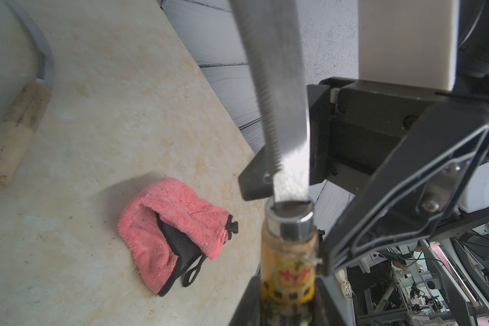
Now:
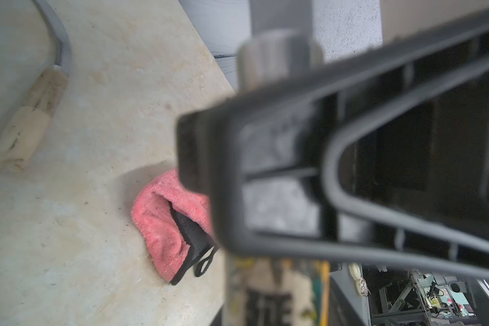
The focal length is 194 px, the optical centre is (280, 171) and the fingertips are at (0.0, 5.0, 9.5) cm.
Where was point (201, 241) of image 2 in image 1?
[188, 251]
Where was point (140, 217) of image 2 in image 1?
[127, 229]
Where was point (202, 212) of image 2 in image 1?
[190, 223]
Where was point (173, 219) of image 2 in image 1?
[160, 230]
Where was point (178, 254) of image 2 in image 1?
[166, 265]
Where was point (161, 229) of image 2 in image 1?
[149, 241]
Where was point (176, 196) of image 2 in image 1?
[164, 207]
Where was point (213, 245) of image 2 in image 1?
[200, 255]
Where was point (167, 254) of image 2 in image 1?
[155, 266]
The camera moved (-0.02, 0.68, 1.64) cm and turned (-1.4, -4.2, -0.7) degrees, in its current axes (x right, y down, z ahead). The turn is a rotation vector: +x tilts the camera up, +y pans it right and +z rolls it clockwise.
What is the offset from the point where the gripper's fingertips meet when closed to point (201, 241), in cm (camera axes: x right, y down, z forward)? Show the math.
In image 1: (188, 251)
Lens distortion: small
Without the rotation = (188, 251) rotated by (1.4, 4.2, 0.7) degrees = (205, 242)
Disparity in x = 205 - 201 = 4 px, too small to triangulate
Depth ≈ 27.8 cm
Right of the camera ≈ -11.4 cm
Down from the camera ≈ 9.3 cm
From the fingertips = (right, down, depth) - fingertips = (-11.4, 9.3, 27.8) - (0.0, 5.0, 9.5) = (-11.4, 4.3, 18.3) cm
Between the fingers? no
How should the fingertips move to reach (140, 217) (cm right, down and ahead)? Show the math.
In image 1: (127, 229)
Lens distortion: small
Without the rotation = (127, 229) rotated by (1.4, 4.2, 0.7) degrees = (149, 219)
Disparity in x = 149 - 140 = 9 px, too small to triangulate
Depth ≈ 23.8 cm
Right of the camera ≈ -17.3 cm
Down from the camera ≈ 5.2 cm
From the fingertips = (right, down, depth) - fingertips = (-17.3, 5.2, 23.8) - (0.0, 5.0, 9.5) = (-17.3, 0.2, 14.3) cm
Between the fingers? no
